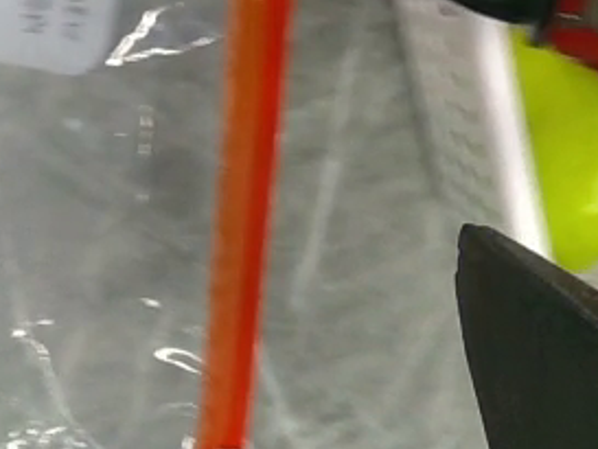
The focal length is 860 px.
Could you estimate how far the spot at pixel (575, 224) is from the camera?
Approximately 0.286 m
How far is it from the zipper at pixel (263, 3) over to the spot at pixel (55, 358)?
Approximately 0.184 m
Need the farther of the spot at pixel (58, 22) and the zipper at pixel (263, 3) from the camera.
The spot at pixel (58, 22)
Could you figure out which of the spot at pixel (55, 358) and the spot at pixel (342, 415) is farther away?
The spot at pixel (342, 415)
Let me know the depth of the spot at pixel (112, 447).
Approximately 0.313 m
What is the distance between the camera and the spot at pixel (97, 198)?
Approximately 0.288 m
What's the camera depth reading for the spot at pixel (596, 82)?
Approximately 0.294 m
